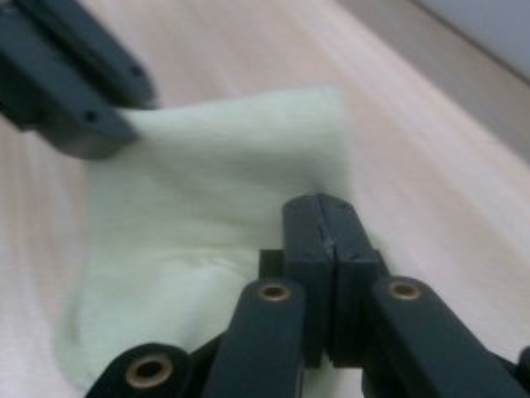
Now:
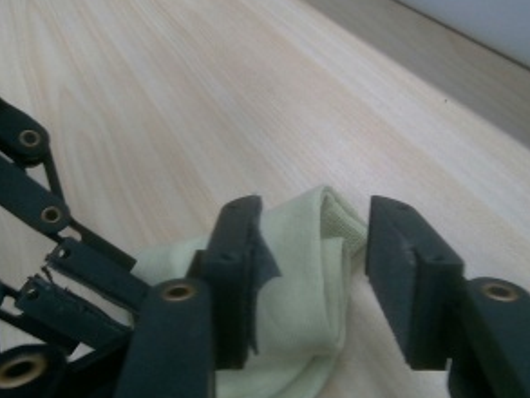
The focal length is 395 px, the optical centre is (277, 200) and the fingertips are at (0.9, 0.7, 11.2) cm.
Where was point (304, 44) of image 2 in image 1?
[331, 46]
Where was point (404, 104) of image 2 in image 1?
[444, 136]
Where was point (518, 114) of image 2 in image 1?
out of view
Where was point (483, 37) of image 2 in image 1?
out of view
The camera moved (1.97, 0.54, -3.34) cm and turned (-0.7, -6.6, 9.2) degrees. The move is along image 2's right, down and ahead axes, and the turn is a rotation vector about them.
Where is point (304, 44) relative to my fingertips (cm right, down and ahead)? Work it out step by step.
Same point in image 1: (331, 46)
Lens distortion: small
With the camera's turn undone = (331, 46) rotated by (0.7, 6.6, -9.2) degrees = (352, 27)
Parallax in x = 352 - 304 = 48 px
Pixels from centre = 352 - 277 = 75 px
Depth = (focal length · move right - pixels from centre · move ahead) / parallax = (395 · 1.97 - 75 · (-3.34)) / 48 = (778.15 - (-250.5)) / 48 = 1028.65 / 48 = 21.4 cm
Right of the camera = (x - centre x) · depth / focal length = (304 - 277) · 21.4 / 395 = 1.5 cm
Down from the camera = (y - centre y) · depth / focal length = (44 - 200) · 21.4 / 395 = -8.5 cm
Offset = (right, down, depth) - fingertips = (1.5, -8.5, 21.4) - (0.9, 0.7, 11.2) = (0.6, -9.2, 10.2) cm
Is that point where the fingertips would close? no
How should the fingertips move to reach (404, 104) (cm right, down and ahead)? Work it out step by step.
Same point in image 1: (444, 136)
Lens distortion: small
With the camera's turn undone = (444, 136) rotated by (0.7, 6.6, -9.2) degrees = (487, 96)
Parallax in x = 487 - 404 = 83 px
Pixels from centre = 487 - 277 = 210 px
Depth = (focal length · move right - pixels from centre · move ahead) / parallax = (395 · 1.97 - 210 · (-3.34)) / 83 = (778.15 - (-701.4)) / 83 = 1479.55 / 83 = 17.8 cm
Right of the camera = (x - centre x) · depth / focal length = (404 - 277) · 17.8 / 395 = 5.7 cm
Down from the camera = (y - centre y) · depth / focal length = (104 - 200) · 17.8 / 395 = -4.3 cm
Offset = (right, down, depth) - fingertips = (5.7, -4.3, 17.8) - (0.9, 0.7, 11.2) = (4.8, -5.0, 6.6) cm
Is that point where the fingertips would close? no
